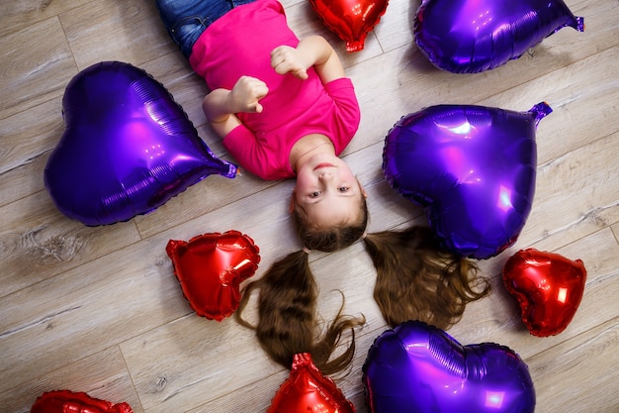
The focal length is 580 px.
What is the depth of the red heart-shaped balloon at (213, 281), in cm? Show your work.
Edge pixels: (167, 255), (260, 255)
Real span ≈ 20.8 cm
Span in the image = 260 - 167 = 93 px
Depth = focal length * real span / span in the image = 580 * 20.8 / 93 = 129.7 cm
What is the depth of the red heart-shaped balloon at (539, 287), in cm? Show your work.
Edge pixels: (544, 251), (544, 337)
Real span ≈ 19.4 cm
Span in the image = 337 - 251 = 86 px
Depth = focal length * real span / span in the image = 580 * 19.4 / 86 = 130.8 cm
